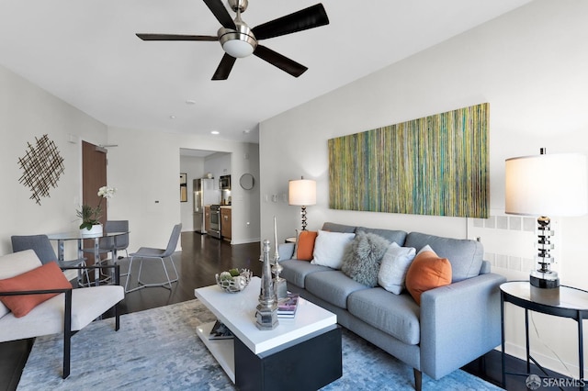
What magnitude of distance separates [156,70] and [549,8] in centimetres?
345

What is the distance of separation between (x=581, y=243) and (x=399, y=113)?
180cm

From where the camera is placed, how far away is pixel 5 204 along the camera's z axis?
2.92 meters

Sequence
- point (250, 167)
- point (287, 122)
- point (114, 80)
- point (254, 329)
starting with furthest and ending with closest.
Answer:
1. point (250, 167)
2. point (287, 122)
3. point (114, 80)
4. point (254, 329)

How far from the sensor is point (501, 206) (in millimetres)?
2189

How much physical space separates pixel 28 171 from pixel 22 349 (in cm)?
205

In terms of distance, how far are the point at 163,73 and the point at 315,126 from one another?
2.05 meters

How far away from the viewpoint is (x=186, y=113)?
4.61 m

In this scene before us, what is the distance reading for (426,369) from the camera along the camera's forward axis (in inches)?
66.0

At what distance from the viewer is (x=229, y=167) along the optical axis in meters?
7.54

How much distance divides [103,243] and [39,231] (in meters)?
0.99

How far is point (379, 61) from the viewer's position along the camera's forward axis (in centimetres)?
290

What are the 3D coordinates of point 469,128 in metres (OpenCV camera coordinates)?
(1.49, -0.57, 2.36)

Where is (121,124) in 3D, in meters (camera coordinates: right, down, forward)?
(-3.32, -1.37, 5.34)

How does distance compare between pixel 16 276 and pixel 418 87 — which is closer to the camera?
pixel 16 276

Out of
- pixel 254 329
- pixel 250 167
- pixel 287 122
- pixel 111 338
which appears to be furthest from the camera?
pixel 250 167

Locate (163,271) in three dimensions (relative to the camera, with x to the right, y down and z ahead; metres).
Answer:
(-2.09, 1.22, 4.45)

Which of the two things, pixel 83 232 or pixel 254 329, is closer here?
pixel 254 329

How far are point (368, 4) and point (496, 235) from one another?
6.71ft

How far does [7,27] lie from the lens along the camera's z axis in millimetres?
2234

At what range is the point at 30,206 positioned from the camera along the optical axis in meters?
3.30

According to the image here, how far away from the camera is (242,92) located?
12.1 ft

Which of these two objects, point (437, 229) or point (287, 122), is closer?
point (437, 229)
